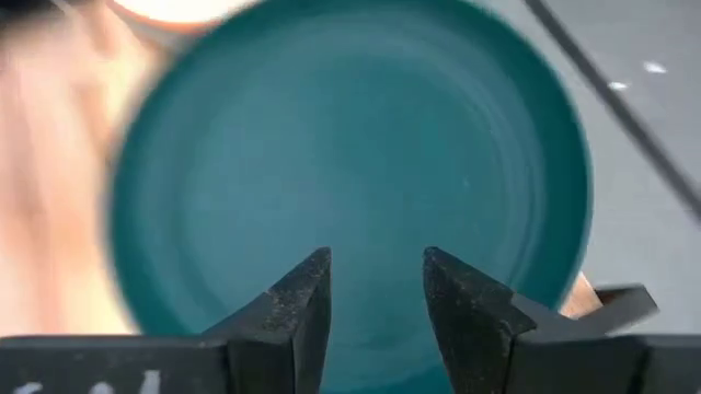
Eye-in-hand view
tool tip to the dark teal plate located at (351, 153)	10.4 cm
